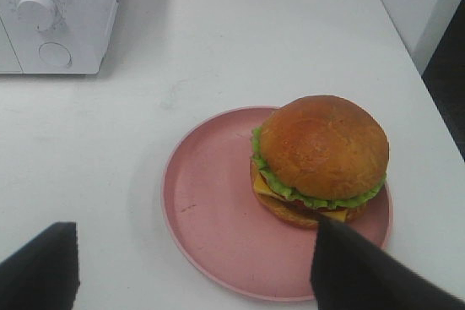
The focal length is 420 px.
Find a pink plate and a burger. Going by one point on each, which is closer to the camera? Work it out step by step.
Pink plate: pixel (212, 197), depth ≈ 41.7 cm
Burger: pixel (320, 159), depth ≈ 33.8 cm
Comparison: 33.8 < 41.7
Answer: burger
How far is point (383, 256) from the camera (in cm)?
9.7
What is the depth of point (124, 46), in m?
0.586
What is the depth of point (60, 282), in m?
0.105
